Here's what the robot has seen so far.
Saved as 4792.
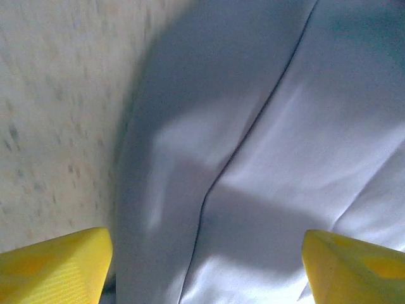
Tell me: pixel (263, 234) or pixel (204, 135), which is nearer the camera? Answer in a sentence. Pixel (204, 135) is closest.
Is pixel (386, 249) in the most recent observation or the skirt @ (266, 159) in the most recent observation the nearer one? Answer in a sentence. The closer one is pixel (386, 249) in the most recent observation.
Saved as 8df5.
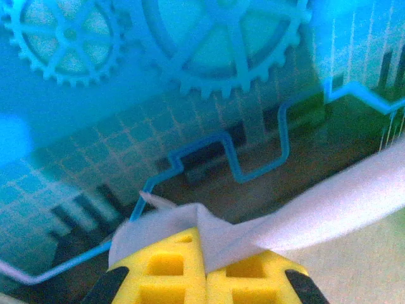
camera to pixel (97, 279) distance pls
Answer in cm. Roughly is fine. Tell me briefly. Somewhere near 56 cm.
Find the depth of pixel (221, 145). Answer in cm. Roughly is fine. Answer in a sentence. The camera is 46 cm from pixel (221, 145).
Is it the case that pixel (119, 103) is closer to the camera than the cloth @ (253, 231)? No.
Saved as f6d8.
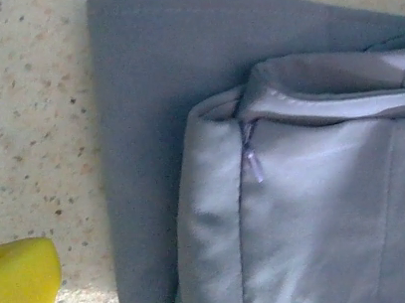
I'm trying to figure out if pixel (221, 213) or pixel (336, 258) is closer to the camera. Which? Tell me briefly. Pixel (221, 213), I think.
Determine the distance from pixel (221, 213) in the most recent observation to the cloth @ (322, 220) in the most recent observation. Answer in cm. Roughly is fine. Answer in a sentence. That's roughly 5 cm.
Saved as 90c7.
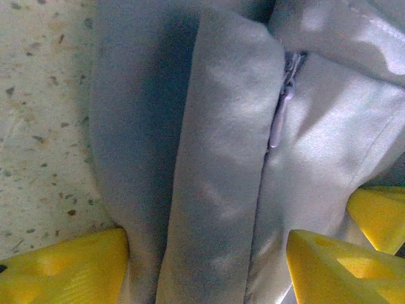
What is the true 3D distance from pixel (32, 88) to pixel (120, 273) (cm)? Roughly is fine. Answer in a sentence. That's roughly 7 cm.
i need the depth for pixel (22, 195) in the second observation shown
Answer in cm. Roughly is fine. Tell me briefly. 39 cm, roughly.
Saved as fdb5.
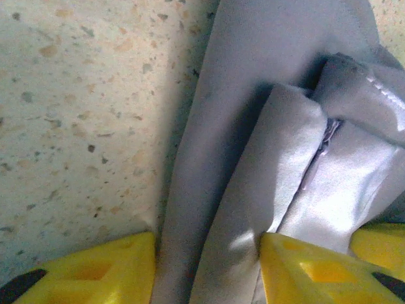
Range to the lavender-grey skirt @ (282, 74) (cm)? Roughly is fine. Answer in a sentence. The camera is 9 cm from the lavender-grey skirt @ (282, 74).
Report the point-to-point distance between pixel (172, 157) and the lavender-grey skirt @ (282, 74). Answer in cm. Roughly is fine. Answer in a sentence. I'd say 5 cm.
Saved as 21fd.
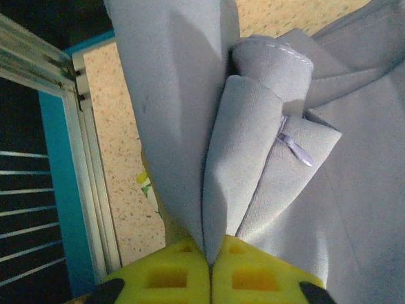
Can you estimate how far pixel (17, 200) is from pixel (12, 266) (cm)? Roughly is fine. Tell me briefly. Roughly 6 cm in a straight line.
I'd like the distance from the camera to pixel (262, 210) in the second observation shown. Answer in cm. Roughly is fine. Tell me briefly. Around 61 cm.
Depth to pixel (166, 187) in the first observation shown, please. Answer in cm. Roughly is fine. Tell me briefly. Close to 13 cm.
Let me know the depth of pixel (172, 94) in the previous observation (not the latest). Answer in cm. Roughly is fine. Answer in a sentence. The depth is 8 cm.
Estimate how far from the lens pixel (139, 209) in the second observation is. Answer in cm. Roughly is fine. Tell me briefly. Roughly 48 cm.
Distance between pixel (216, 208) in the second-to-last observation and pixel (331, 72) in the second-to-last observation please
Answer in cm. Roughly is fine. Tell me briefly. Roughly 6 cm in a straight line.
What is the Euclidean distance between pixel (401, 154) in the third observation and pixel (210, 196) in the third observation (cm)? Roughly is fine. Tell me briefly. About 9 cm.
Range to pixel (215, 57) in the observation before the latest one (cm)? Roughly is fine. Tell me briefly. Looks like 8 cm.
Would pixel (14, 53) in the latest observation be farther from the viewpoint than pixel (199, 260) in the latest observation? Yes.
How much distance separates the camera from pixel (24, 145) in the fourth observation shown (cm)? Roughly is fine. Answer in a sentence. It's about 7 cm away.
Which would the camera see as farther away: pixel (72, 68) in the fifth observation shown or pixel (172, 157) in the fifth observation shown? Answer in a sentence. That's pixel (172, 157) in the fifth observation shown.
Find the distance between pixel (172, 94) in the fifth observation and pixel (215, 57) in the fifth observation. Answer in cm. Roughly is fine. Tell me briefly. Just about 2 cm.
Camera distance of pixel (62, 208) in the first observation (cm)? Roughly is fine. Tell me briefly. Maybe 13 cm.
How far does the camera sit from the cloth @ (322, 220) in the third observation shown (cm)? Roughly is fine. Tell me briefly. Depth: 17 cm.
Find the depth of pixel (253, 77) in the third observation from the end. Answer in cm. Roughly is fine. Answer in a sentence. It's roughly 7 cm from the lens.
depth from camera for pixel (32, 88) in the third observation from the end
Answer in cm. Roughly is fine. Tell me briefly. Estimated at 7 cm.
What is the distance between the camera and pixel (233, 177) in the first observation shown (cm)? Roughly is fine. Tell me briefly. Close to 14 cm.
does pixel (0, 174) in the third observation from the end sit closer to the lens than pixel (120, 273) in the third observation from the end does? Yes.
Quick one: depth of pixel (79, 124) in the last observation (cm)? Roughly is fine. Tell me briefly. About 30 cm.
